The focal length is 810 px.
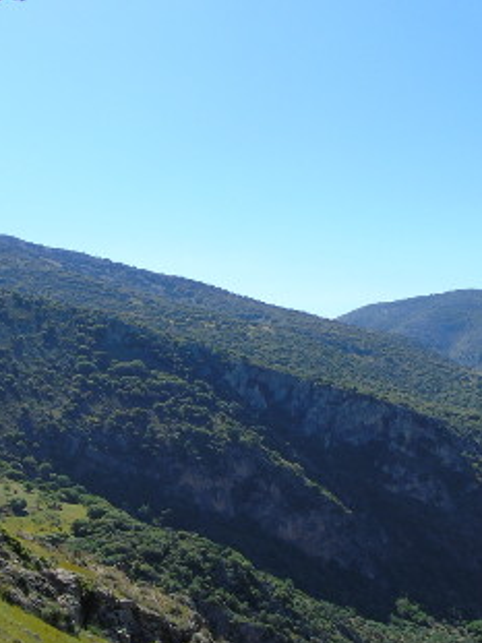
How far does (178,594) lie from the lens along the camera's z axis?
2537 inches

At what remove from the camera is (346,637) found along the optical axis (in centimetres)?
7581

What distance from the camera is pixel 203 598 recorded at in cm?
6754

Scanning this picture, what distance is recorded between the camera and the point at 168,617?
47.5 metres

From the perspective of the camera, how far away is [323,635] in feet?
238

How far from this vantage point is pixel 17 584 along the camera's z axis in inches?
1454

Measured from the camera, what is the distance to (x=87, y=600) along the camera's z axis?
137 ft
